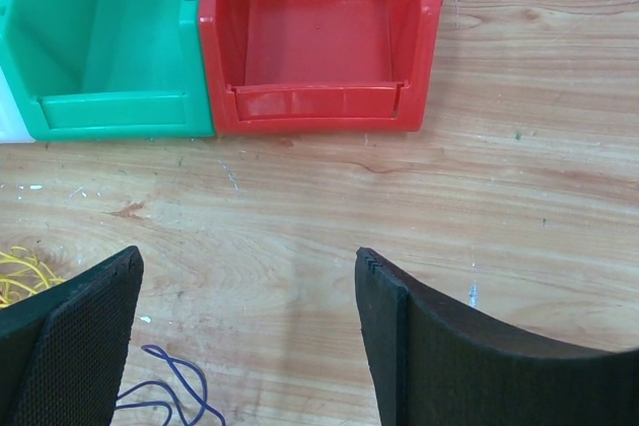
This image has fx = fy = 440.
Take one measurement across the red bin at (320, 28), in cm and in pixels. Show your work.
Actual span ≈ 12.0 cm
Edges: (202, 48), (433, 48)
Span in pixels = 433 − 202 = 231 px
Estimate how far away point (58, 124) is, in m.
0.272
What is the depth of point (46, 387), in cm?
8.4
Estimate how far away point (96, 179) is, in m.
0.298
